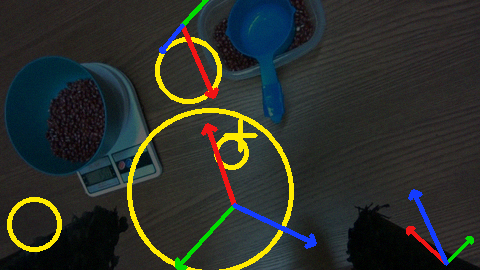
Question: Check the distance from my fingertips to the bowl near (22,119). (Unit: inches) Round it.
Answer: 17 inches

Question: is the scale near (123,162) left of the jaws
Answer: Yes

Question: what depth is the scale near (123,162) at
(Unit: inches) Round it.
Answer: 16 inches

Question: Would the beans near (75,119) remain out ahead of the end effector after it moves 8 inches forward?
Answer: Yes

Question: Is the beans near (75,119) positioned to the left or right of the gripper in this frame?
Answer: Left

